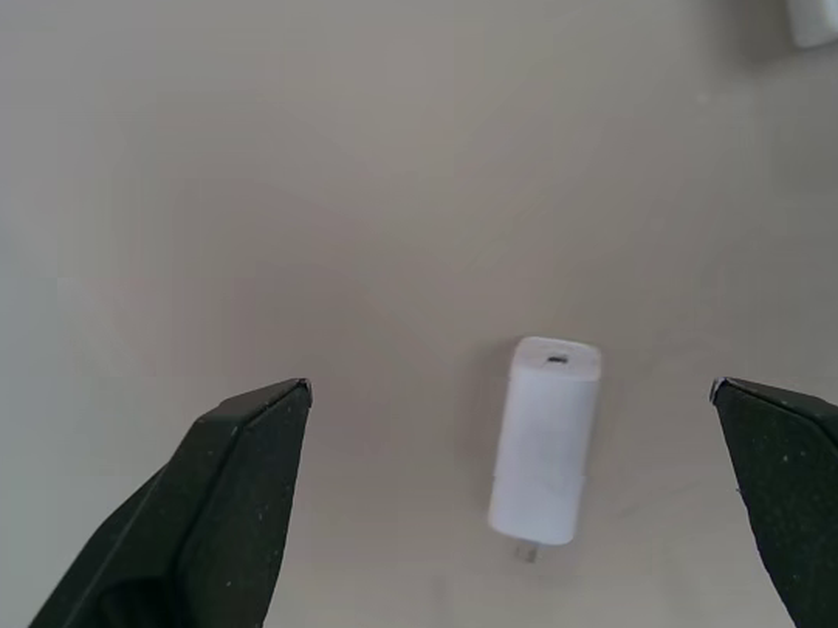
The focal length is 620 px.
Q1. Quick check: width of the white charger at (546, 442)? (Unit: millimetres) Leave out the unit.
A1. 20

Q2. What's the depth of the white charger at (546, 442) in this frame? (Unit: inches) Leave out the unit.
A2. 6

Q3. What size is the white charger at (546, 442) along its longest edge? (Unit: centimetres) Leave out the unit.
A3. 5

